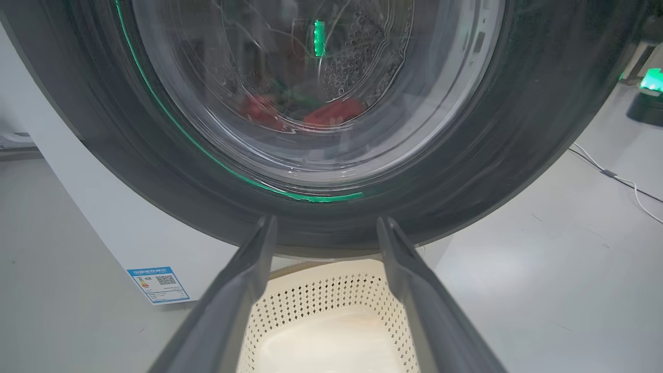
The point at <514, 335> is at a depth of 54.0 centimeters.
Checking the point at <55, 267> against the point at <75, 227>, the one with less depth is the point at <55, 267>.
Comparing the point at <144, 295> with the point at <533, 342>, the nearer to the camera is the point at <144, 295>.
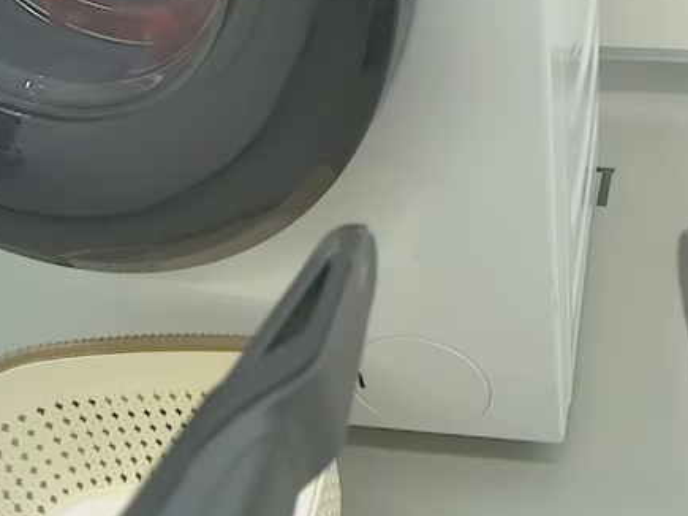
The point at <100, 493> is at a depth of 66.0 centimeters.
Checking the point at <603, 160> against the point at <570, 466>, the one with less depth is the point at <570, 466>.
Comparing the point at <234, 81> with the point at <514, 431>, the nearer to the camera is the point at <234, 81>.
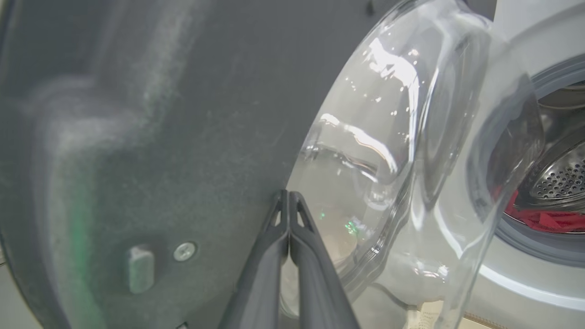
The point at <509, 274> is at a depth of 38.7 centimeters.
Checking the point at <518, 282> against the point at <524, 15>, the one with less depth is the point at <524, 15>.
